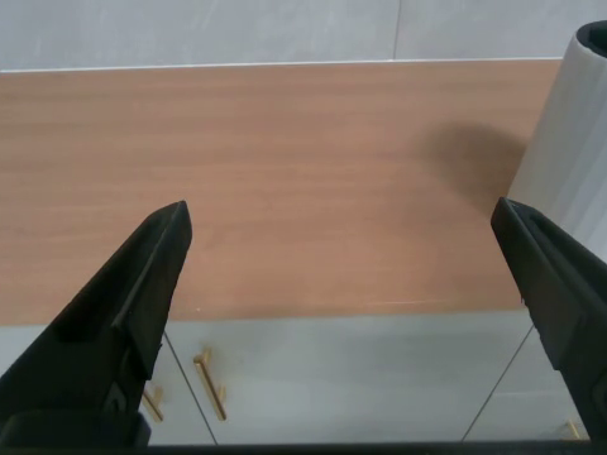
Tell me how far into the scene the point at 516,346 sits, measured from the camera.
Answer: 467 mm
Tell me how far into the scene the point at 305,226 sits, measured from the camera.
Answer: 467 mm
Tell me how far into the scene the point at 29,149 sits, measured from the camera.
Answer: 603 mm
